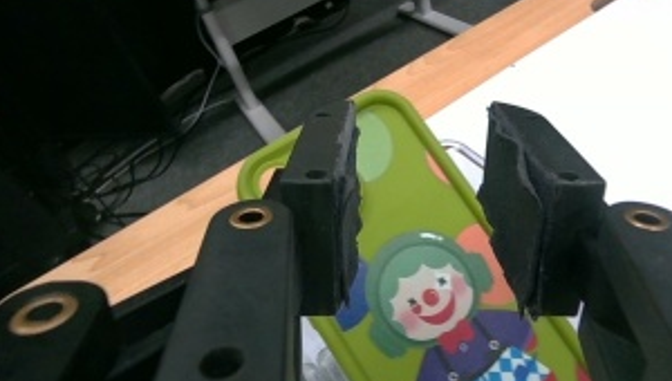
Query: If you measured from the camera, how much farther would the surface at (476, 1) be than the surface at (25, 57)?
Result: 0.34 meters, approximately.
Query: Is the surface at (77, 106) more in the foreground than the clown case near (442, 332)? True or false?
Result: false
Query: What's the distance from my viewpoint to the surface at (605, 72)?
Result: About 0.31 meters from the camera.
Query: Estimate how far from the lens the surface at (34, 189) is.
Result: Estimated at 1.49 meters.
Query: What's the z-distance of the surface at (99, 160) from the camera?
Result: Looks like 1.80 meters.
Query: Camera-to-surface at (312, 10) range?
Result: Around 2.03 meters.
